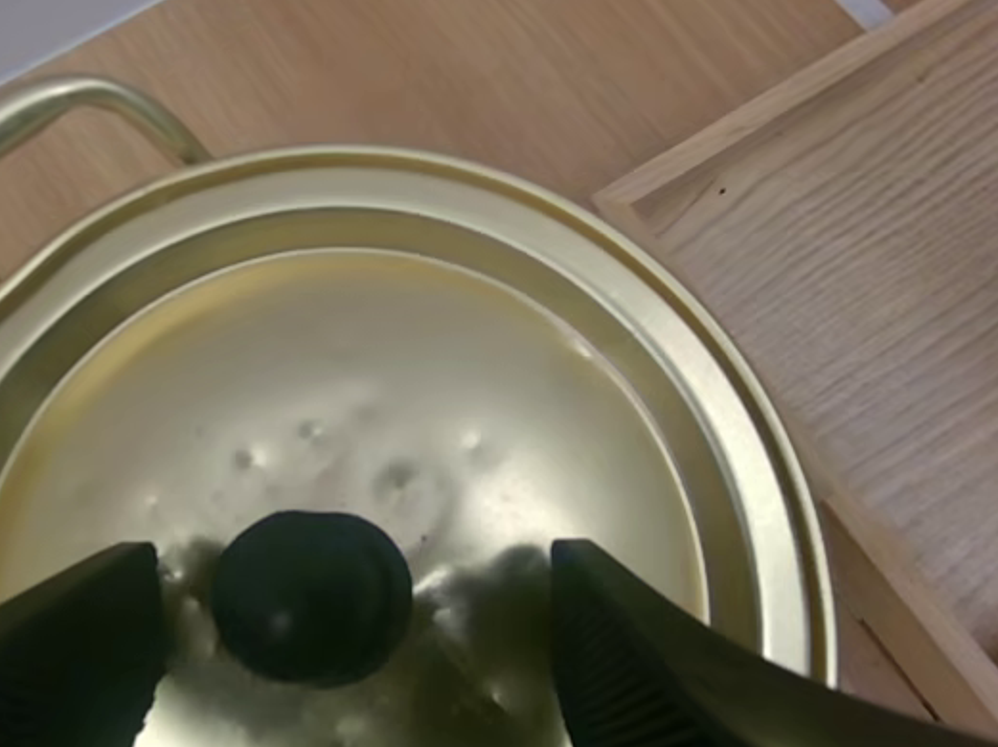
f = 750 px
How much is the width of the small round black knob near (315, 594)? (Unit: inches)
roughly 1.2 inches
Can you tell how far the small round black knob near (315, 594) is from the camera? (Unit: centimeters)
roughly 10.1 centimeters
